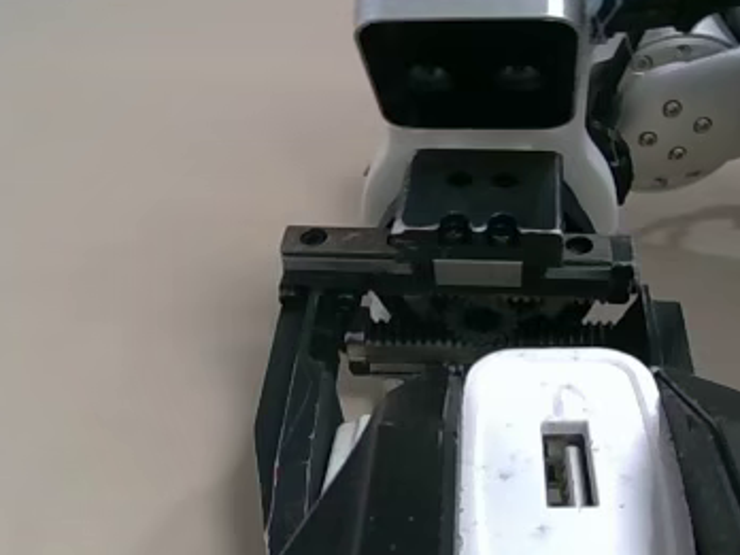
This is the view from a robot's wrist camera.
distance from the white charger at pixel (x=562, y=524) to the point at (x=636, y=303)	12 centimetres.
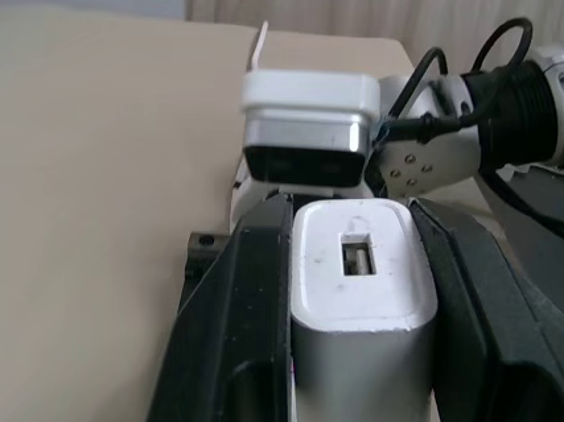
distance from the white charger at pixel (x=357, y=305) to the point at (x=68, y=404)	17 centimetres.
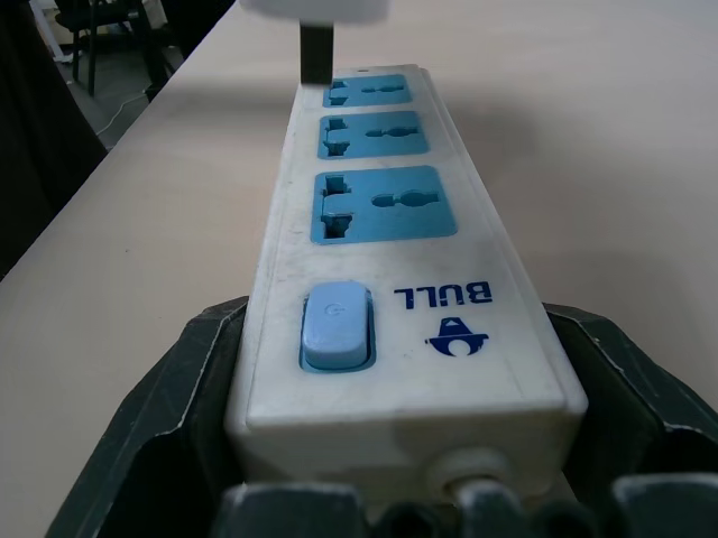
distance from the point at (x=448, y=393) to the power strip at pixel (x=386, y=257)	3 centimetres.
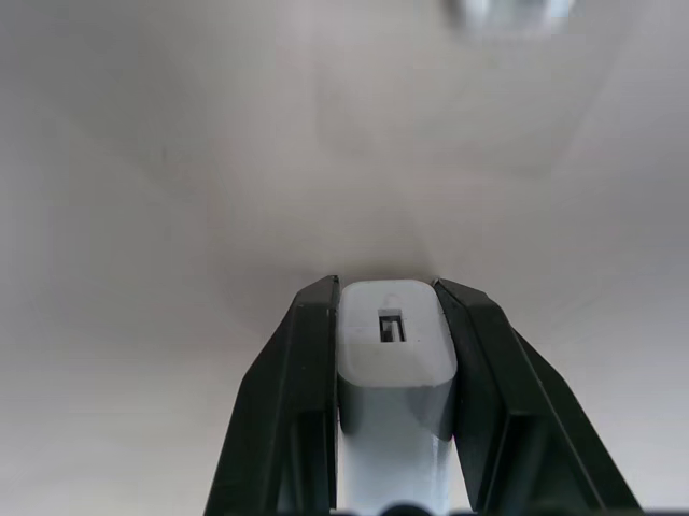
distance from the point at (x=323, y=469) to the point at (x=331, y=100)	7 centimetres.
